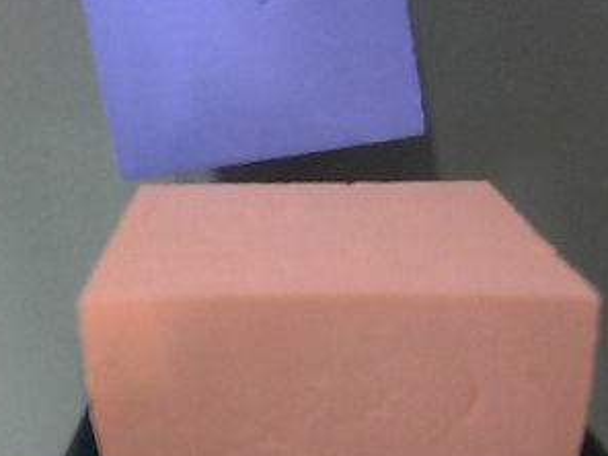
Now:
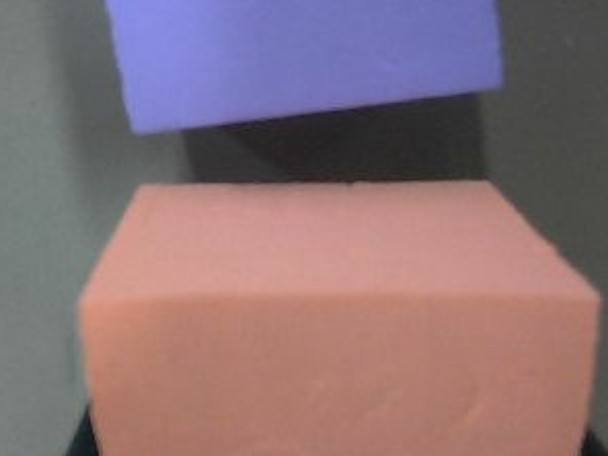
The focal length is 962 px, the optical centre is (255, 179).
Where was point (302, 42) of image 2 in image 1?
[259, 100]
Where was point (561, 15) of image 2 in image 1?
[503, 64]
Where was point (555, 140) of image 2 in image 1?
[503, 174]
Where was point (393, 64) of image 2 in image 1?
[334, 116]
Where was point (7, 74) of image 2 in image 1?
[25, 129]
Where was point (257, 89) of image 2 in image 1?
[223, 140]
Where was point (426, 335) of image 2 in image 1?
moved
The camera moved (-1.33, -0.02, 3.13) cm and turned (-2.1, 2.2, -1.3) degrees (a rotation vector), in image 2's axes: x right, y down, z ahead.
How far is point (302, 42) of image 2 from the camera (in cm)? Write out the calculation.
In image 1: (259, 100)
Lens distortion: small
Corrected for the turn = (259, 100) rotated by (2.1, -2.2, 1.3) degrees = (224, 64)
Disparity in x = 224 − 302 = -78 px
Pixels from centre = 224 − 255 = -31 px
Depth = (focal length × move right − pixels from centre × move ahead) ÷ disparity = (962 × (-1.33) − (-31) × 3.13) ÷ (-78) = (-1279.46 − (-97.03)) ÷ (-78) = -1182.43 ÷ (-78) = 15.2 cm
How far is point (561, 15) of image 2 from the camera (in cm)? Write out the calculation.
In image 1: (503, 64)
Lens distortion: small
Corrected for the turn = (503, 64) rotated by (2.1, -2.2, 1.3) degrees = (468, 35)
Disparity in x = 468 − 561 = -93 px
Pixels from centre = 468 − 255 = 213 px
Depth = (focal length × move right − pixels from centre × move ahead) ÷ disparity = (962 × (-1.33) − 213 × 3.13) ÷ (-93) = (-1279.46 − 666.69) ÷ (-93) = -1946.15 ÷ (-93) = 20.9 cm
